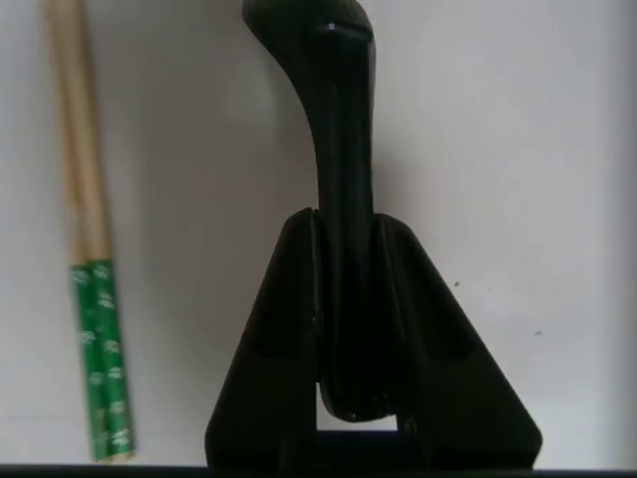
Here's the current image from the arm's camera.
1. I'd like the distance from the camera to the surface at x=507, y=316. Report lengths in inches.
Maybe 7.1 in.
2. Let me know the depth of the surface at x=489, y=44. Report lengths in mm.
I'd estimate 167 mm.
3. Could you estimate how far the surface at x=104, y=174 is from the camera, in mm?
Somewhere near 170 mm.
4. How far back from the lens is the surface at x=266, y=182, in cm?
Close to 17.1 cm.
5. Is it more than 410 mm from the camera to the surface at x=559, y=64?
No.
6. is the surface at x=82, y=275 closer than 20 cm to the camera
Yes.
